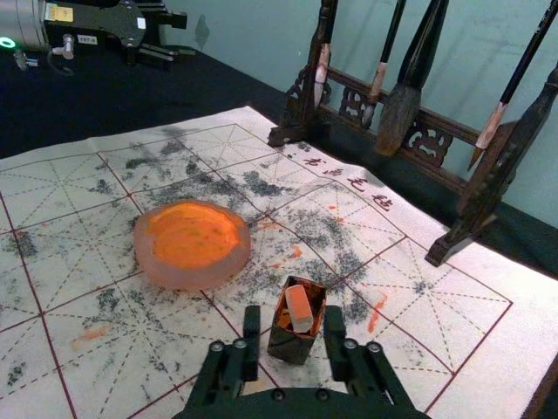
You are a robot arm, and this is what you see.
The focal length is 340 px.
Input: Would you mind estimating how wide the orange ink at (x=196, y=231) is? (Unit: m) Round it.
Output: 0.07 m.
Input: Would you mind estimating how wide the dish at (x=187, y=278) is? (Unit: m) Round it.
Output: 0.09 m.
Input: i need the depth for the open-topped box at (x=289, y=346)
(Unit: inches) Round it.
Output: 8 in.
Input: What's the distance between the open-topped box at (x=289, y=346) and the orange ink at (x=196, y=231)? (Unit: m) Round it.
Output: 0.13 m.
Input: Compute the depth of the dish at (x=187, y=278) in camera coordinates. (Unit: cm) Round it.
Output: 25 cm.
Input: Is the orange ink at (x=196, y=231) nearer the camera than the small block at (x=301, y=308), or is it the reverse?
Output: The small block.
